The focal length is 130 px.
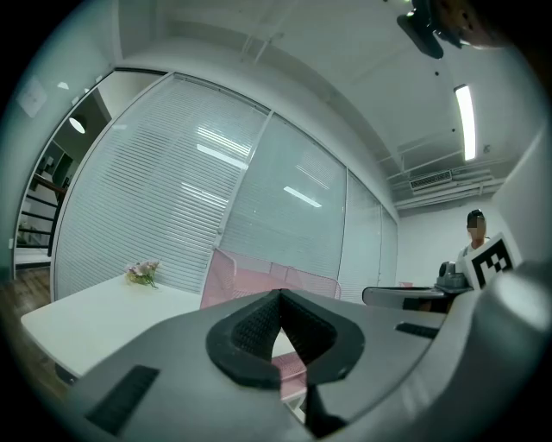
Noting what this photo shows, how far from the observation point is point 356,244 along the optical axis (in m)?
1.334

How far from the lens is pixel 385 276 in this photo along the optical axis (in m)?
1.717

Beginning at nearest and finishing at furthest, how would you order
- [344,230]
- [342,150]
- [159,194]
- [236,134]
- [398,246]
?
1. [159,194]
2. [236,134]
3. [344,230]
4. [342,150]
5. [398,246]

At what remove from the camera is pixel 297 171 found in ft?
3.438

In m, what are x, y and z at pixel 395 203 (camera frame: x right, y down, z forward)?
(2.584, -0.458, 2.285)

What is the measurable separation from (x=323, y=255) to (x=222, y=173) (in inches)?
38.90

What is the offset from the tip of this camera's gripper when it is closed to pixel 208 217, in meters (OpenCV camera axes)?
(-0.405, -0.092, 0.575)

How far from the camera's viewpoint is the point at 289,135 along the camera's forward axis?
108.1cm

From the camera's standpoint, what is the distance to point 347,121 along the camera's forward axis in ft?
5.654

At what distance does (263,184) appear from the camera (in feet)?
2.888

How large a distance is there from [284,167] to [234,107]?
27.43 inches

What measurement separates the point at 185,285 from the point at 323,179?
136.5 centimetres

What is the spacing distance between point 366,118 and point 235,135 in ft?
6.776

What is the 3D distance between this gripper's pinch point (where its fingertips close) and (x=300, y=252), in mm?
870

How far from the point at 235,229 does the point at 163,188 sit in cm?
48.1

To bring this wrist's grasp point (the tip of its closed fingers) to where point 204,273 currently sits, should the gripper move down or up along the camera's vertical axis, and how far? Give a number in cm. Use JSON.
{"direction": "down", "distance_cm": 21.6}

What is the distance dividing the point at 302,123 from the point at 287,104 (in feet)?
0.960

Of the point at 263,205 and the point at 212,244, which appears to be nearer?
the point at 212,244

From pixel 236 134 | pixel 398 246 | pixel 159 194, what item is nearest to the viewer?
pixel 159 194

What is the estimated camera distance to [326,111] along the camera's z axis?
151.3cm

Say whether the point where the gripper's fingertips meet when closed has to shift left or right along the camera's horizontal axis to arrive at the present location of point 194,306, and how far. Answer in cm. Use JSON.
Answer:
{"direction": "left", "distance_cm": 42.9}

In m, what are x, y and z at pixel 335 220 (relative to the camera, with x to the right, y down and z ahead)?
(0.546, -0.033, 1.194)

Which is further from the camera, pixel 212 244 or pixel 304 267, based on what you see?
pixel 304 267

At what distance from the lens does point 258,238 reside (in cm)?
80.9

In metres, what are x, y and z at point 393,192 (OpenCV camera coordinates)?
(2.695, -0.747, 2.411)

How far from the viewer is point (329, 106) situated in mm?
1581
